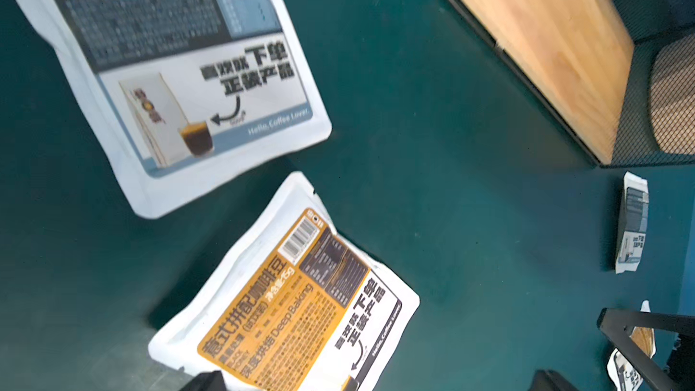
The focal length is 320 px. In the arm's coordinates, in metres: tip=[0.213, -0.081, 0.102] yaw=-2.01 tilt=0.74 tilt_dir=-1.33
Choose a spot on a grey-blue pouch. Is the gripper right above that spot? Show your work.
Grey-blue pouch: pixel (157, 31)
Spot straight below the gripper: (285, 290)
Gap right in the picture ≈ -0.052 m
Gap up in the picture ≈ 0.108 m
Picture right, in the arm's axes = (cos(yaw), sin(yaw)) = (cos(-2.01), sin(-2.01)) = (-0.425, -0.905)
Picture up, in the arm's axes = (-sin(yaw), cos(yaw)) = (0.905, -0.425)
Move = gap right × picture right + gap up × picture up = -0.052 × (-0.425, -0.905) + 0.108 × (0.905, -0.425) = (0.120, 0.001) m
New position = tip + move = (0.213, -0.081) + (0.120, 0.001) = (0.333, -0.080) m
Distance to move = √(0.120² + 0.001²) = 0.120 m
Lined up (within 0.02 m)? 0.120 ≥ 0.02, so no
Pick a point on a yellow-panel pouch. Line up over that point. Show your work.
Yellow-panel pouch: pixel (291, 310)
Spot straight below the gripper: (285, 290)
Gap right in the picture ≈ 0.002 m
Gap up in the picture ≈ -0.010 m
Picture right, in the arm's axes = (cos(yaw), sin(yaw)) = (cos(-2.01), sin(-2.01)) = (-0.425, -0.905)
Picture up, in the arm's axes = (-sin(yaw), cos(yaw)) = (0.905, -0.425)
Move = gap right × picture right + gap up × picture up = 0.002 × (-0.425, -0.905) + (-0.010) × (0.905, -0.425) = (-0.010, 0.002) m
New position = tip + move = (0.213, -0.081) + (-0.010, 0.002) = (0.203, -0.079) m
Distance to move = √((-0.010)² + 0.002²) = 0.010 m
Lined up already (within 0.02 m)? 0.010 < 0.02, so yes
